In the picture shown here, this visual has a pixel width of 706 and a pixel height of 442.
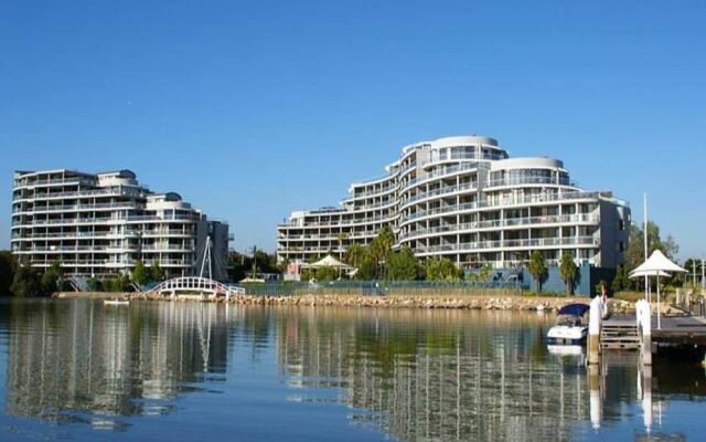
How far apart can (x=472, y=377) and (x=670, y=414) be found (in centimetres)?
806

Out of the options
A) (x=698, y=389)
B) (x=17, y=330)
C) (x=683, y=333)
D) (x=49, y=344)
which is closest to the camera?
(x=698, y=389)

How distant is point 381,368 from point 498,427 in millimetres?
11831

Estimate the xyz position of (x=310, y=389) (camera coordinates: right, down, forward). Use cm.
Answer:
(-135, 533, 2567)

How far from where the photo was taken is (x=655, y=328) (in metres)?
33.9

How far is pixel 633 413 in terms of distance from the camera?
21.5 metres

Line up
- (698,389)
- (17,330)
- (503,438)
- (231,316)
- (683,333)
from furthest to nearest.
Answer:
1. (231,316)
2. (17,330)
3. (683,333)
4. (698,389)
5. (503,438)

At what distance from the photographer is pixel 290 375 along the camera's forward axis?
29266mm

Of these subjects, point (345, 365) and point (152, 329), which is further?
point (152, 329)

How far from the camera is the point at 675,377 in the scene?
29344mm

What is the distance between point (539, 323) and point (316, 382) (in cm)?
3907

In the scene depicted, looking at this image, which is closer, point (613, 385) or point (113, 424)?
point (113, 424)

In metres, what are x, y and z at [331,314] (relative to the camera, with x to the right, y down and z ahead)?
(-2.08, 8.99, 78.19)

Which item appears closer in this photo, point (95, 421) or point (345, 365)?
point (95, 421)

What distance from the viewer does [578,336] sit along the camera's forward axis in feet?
136

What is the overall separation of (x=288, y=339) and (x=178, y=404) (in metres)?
22.7

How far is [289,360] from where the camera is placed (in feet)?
111

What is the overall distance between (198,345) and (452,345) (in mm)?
12882

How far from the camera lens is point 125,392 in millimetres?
24141

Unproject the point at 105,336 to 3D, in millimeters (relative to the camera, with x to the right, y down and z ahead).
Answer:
(-13801, 6424, 45156)

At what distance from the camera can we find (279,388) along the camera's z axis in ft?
85.1

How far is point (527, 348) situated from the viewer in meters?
40.0

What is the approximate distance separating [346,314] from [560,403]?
55.9 metres
